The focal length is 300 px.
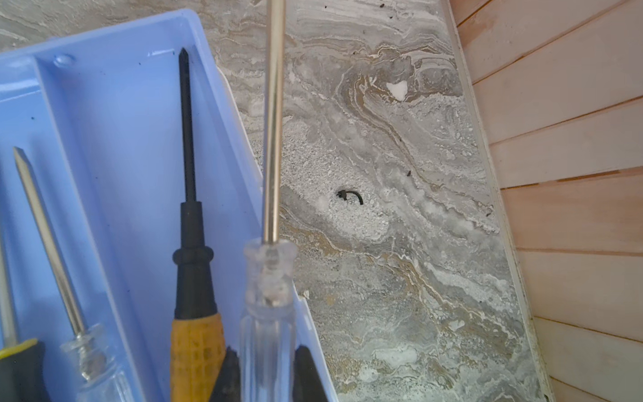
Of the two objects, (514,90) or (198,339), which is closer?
(198,339)

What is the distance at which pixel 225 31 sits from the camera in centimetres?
24.3

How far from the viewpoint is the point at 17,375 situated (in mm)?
83

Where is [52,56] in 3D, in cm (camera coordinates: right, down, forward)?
(-9.9, -5.0, 9.2)

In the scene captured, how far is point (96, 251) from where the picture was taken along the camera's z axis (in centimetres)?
9.6

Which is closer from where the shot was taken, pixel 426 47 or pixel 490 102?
pixel 426 47

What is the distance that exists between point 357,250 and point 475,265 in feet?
0.383

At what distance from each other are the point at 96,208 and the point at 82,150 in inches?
0.95

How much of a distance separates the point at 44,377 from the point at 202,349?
61 millimetres

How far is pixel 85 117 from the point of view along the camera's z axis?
4.24 inches

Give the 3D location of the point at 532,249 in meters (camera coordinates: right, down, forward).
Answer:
(0.220, 0.049, 0.384)

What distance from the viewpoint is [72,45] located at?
9.4 centimetres

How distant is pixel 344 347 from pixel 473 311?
0.418ft

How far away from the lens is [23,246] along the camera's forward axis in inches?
3.77

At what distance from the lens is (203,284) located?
0.358 ft

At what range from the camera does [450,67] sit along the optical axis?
0.324 m

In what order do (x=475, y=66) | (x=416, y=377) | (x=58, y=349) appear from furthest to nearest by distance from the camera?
(x=475, y=66) → (x=416, y=377) → (x=58, y=349)

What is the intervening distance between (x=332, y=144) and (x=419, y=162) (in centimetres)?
8.5

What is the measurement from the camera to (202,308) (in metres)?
0.106

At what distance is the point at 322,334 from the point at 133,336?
0.175 meters

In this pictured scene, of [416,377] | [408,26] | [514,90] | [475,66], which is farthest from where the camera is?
[475,66]

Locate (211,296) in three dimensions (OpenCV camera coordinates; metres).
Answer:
(-0.043, 0.035, 0.111)

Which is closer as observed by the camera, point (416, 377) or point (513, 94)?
point (416, 377)
